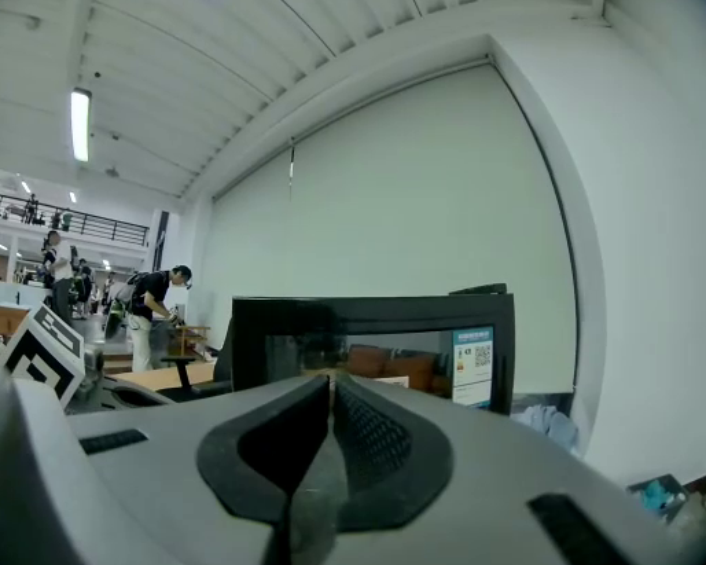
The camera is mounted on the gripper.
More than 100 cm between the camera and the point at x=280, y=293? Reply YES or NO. YES
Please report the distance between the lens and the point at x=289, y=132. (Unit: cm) about 157.9 cm
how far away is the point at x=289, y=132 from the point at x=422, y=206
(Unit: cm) about 145.2 cm
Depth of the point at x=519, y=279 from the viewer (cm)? about 80.7 cm
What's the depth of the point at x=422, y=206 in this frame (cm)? about 105.8 cm
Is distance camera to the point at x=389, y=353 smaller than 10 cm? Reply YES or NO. NO
